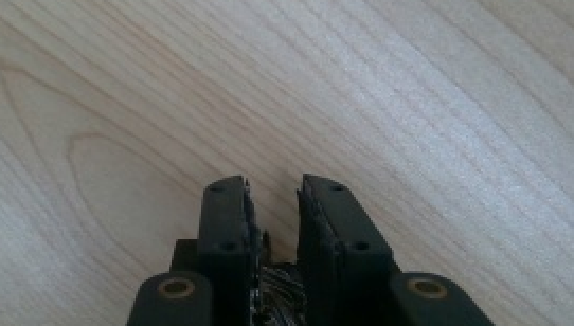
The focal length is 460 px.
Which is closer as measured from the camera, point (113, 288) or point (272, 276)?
point (272, 276)

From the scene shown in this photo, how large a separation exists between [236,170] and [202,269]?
0.050 m

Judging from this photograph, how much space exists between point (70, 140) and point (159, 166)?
1.00 inches

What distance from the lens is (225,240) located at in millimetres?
74

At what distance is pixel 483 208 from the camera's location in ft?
0.389

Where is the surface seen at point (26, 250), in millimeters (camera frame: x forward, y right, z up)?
(118, -72, -24)

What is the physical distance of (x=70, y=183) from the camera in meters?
0.118

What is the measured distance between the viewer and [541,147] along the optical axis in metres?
0.119

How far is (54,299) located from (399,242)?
0.093 meters

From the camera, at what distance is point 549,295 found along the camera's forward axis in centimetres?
11.9

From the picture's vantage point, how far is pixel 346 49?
0.119m

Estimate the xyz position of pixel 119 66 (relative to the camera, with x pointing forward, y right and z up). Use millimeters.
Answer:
(118, -44, 25)

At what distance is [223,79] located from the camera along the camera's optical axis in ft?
0.389

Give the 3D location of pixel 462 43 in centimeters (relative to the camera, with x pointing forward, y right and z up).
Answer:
(11.9, 4.2, 2.9)

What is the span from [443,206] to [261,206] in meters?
0.045

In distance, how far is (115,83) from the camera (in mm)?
118

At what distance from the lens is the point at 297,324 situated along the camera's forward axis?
9.4 cm

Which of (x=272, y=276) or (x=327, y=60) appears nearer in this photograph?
(x=272, y=276)

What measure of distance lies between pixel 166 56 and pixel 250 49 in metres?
0.022
